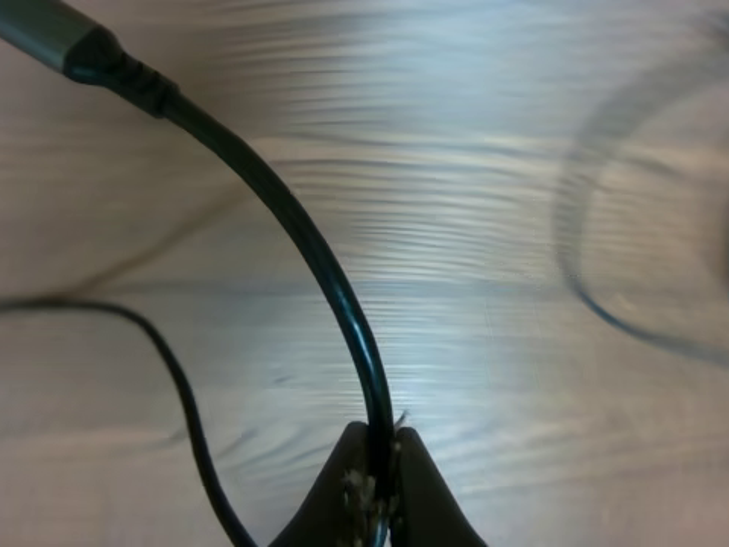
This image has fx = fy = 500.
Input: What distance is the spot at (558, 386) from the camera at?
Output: 27.9 centimeters
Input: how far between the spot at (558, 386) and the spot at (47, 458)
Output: 29.4 centimeters
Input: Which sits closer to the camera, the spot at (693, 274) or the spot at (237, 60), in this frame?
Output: the spot at (237, 60)
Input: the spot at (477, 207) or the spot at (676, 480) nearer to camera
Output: the spot at (477, 207)
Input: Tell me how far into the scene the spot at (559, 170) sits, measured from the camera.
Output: 23.0 centimeters
